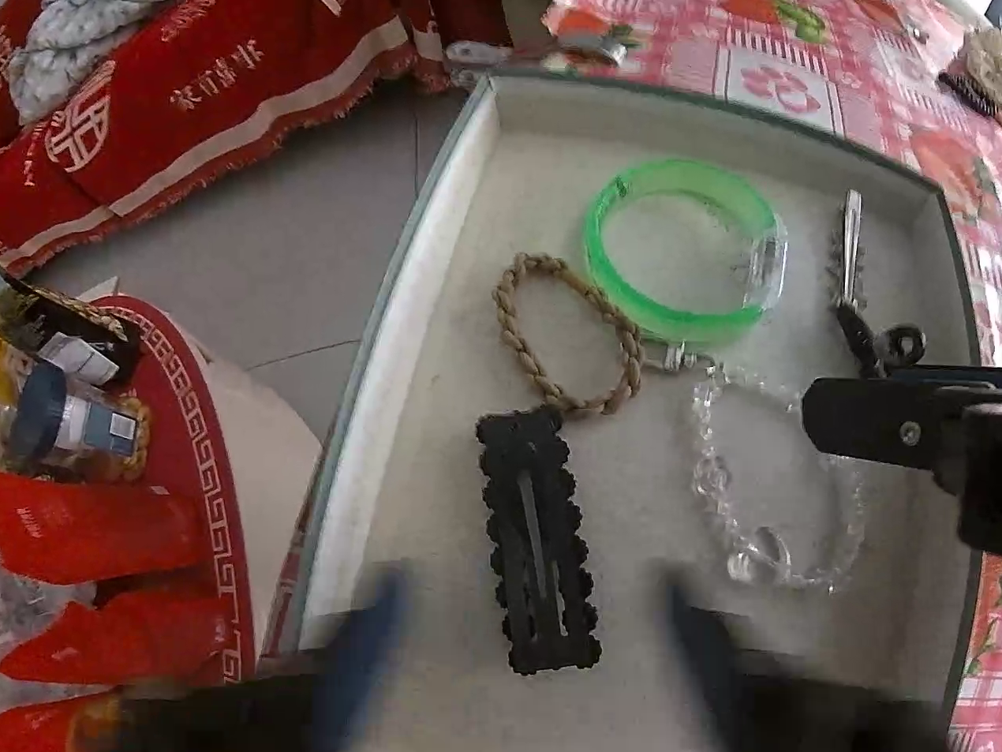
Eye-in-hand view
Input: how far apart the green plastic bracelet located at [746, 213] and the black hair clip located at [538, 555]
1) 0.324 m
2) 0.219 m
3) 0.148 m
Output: 3)
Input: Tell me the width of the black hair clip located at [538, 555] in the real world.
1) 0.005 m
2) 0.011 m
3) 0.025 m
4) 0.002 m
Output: 3)
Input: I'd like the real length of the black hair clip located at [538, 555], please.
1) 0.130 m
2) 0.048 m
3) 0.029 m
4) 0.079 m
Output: 4)
